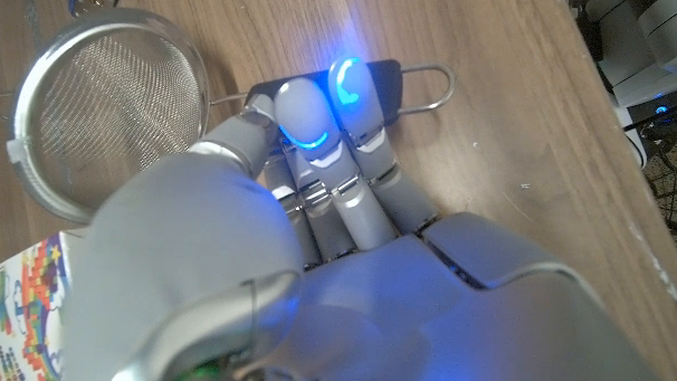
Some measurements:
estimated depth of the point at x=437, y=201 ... 15.5 cm
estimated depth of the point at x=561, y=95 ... 13.5 cm
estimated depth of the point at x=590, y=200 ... 13.0 cm
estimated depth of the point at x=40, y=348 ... 14.3 cm
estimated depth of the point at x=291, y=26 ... 19.3 cm
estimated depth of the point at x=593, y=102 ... 13.1 cm
